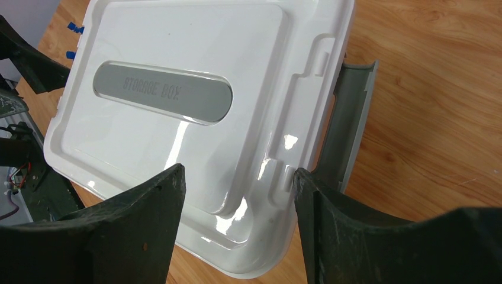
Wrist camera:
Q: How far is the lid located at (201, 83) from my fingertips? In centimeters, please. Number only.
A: 7.8
